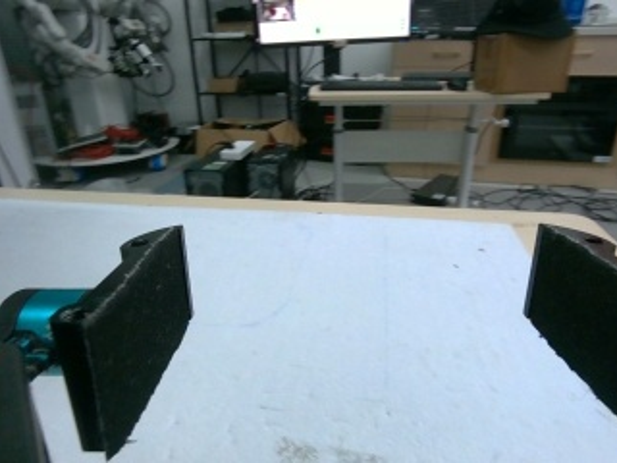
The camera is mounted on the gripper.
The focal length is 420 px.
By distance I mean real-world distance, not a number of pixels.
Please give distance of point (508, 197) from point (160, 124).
2.6 meters

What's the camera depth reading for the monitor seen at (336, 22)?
1.7 meters

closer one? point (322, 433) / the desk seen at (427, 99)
point (322, 433)

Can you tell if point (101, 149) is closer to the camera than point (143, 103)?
yes

